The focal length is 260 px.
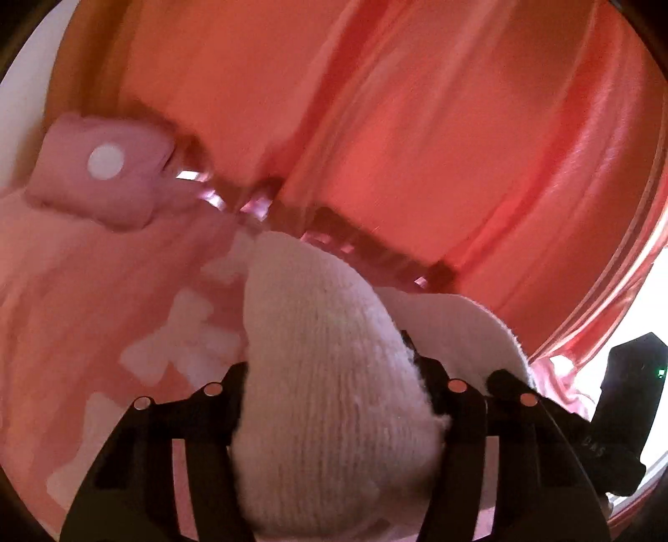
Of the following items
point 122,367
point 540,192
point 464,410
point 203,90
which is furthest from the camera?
point 540,192

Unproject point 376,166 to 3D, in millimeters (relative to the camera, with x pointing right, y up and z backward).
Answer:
(58, 141, -319)

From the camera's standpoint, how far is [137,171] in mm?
228

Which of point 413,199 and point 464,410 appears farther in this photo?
point 413,199

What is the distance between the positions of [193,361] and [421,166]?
1.140 feet

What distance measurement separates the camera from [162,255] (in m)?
0.24

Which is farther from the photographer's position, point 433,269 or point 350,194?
point 433,269

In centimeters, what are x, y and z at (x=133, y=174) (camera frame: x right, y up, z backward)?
(-24.1, 12.0, -22.6)

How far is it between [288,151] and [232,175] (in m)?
0.09

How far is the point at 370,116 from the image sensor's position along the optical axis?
10.60 inches

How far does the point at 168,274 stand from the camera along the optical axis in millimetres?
229

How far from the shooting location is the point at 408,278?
455 mm

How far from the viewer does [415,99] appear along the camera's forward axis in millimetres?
250

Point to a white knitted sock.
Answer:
[329,375]

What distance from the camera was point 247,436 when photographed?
0.212 ft

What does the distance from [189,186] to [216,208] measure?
5.5 centimetres

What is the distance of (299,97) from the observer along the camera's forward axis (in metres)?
0.25

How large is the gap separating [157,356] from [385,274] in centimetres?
37.4
